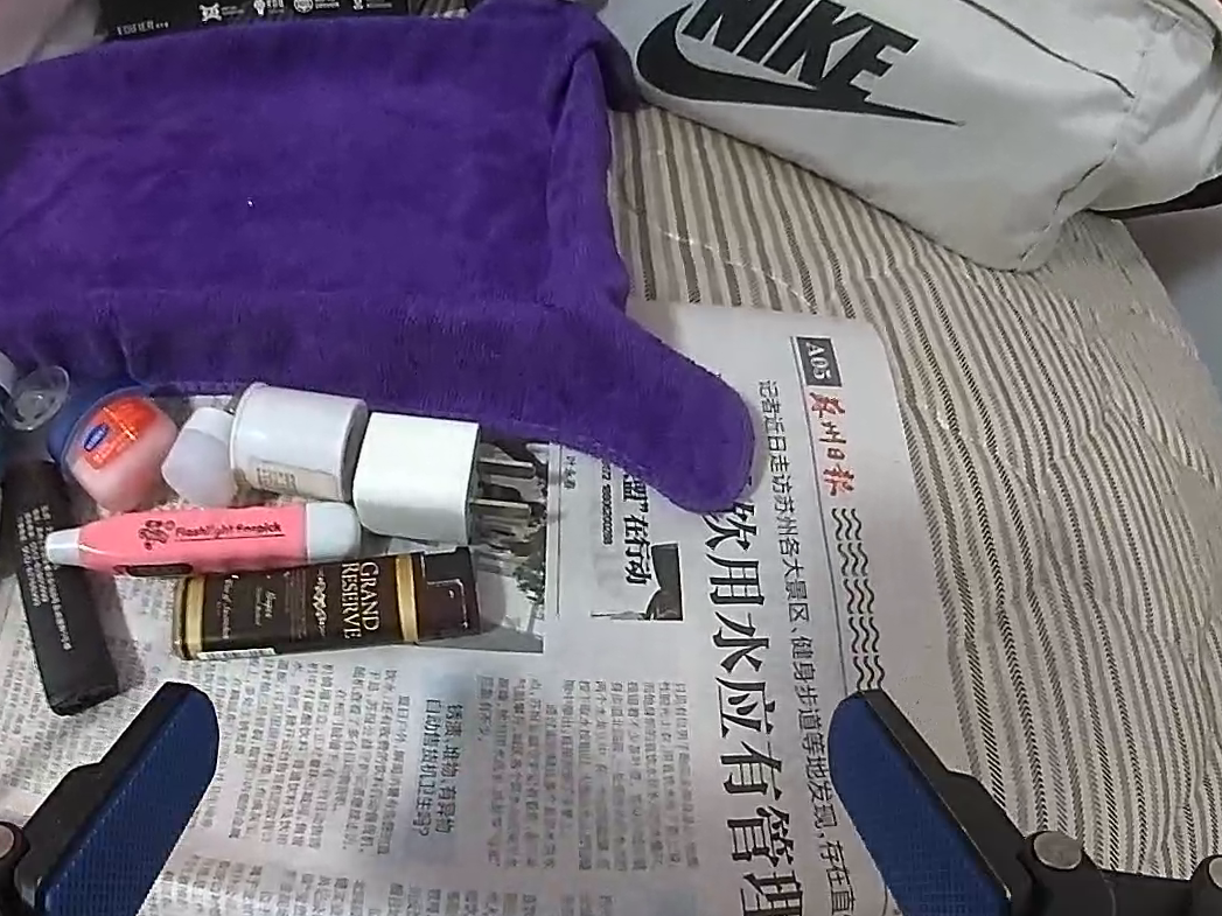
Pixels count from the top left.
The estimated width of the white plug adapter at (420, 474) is 2.9 centimetres.
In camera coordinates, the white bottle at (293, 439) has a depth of 17.7 centimetres.
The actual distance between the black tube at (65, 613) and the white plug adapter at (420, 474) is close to 10.5 centimetres.
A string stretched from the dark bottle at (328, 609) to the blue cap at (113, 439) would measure 8.3 centimetres.
